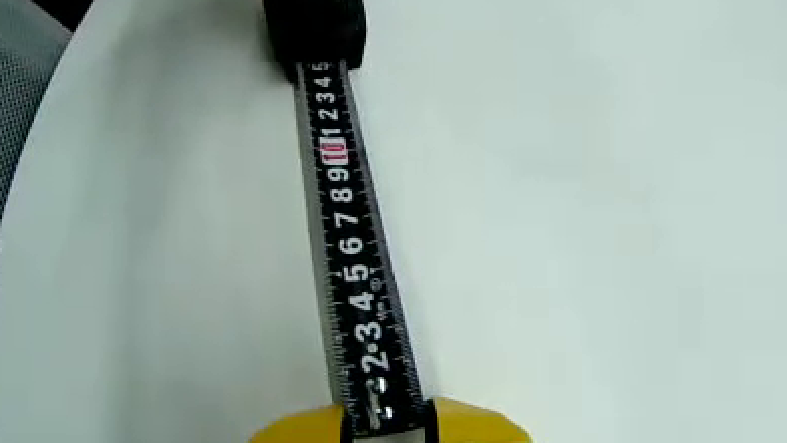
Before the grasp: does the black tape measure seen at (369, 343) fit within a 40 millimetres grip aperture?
Yes
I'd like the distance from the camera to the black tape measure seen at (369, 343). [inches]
4.9 inches.
